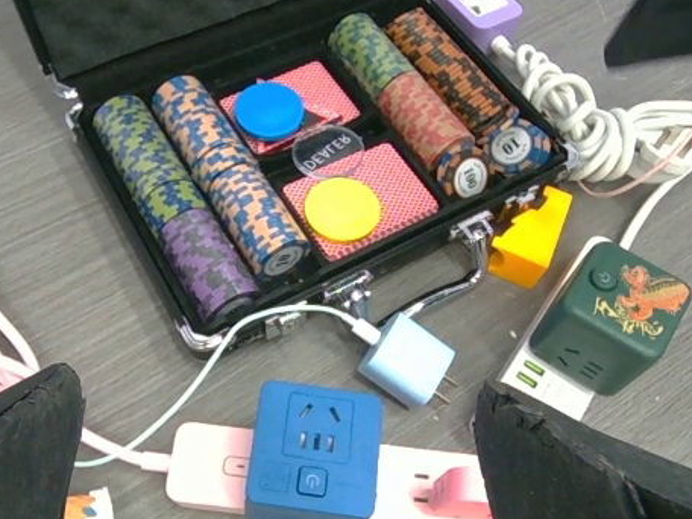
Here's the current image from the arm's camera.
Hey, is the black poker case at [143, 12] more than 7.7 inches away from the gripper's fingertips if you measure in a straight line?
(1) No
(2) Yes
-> 2
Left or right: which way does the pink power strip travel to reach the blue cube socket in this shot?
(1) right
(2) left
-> 2
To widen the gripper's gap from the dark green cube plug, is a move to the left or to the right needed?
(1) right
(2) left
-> 2
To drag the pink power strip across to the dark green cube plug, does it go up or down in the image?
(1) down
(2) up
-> 2
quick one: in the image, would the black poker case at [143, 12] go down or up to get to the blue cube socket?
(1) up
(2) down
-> 2
